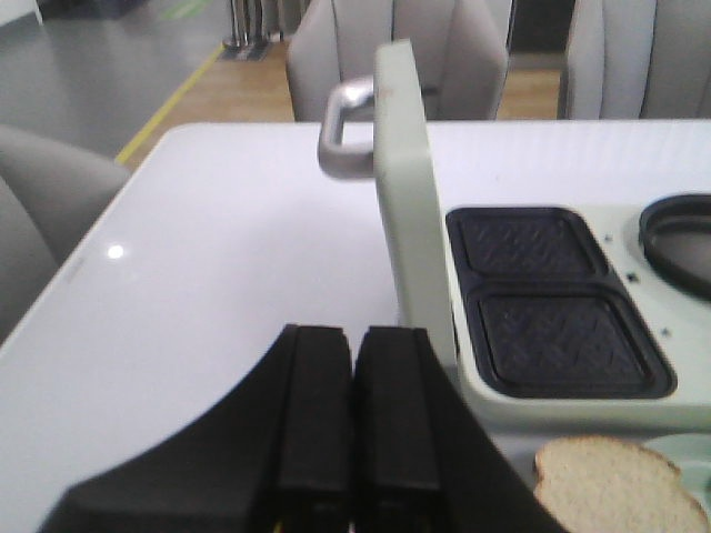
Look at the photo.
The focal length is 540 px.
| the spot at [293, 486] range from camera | 71 millimeters |
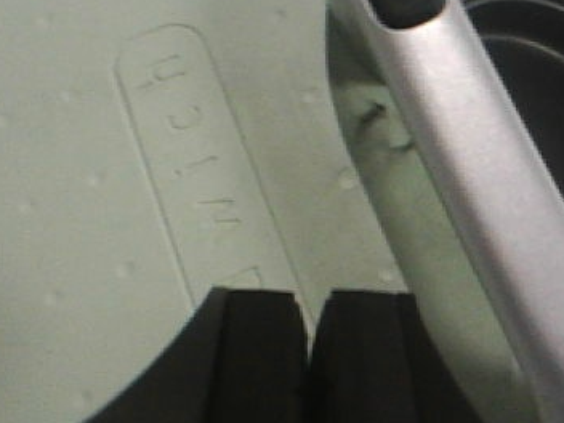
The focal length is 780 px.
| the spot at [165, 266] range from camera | 189 millimeters |
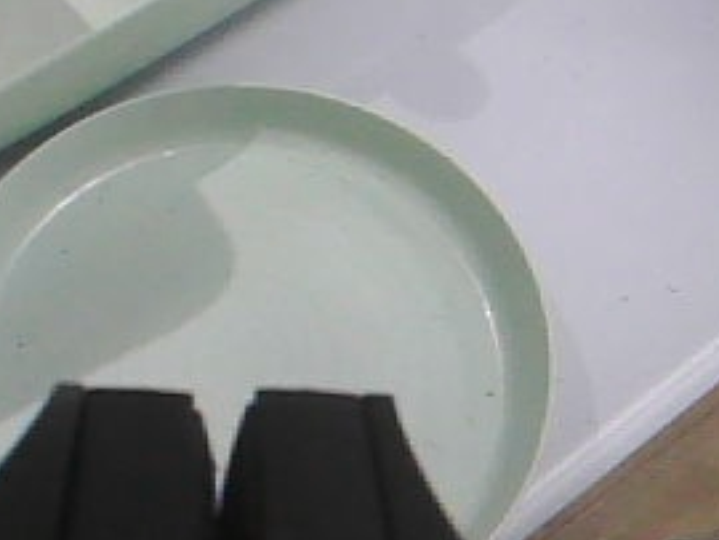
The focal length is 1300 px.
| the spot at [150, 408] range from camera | 110 millimeters |
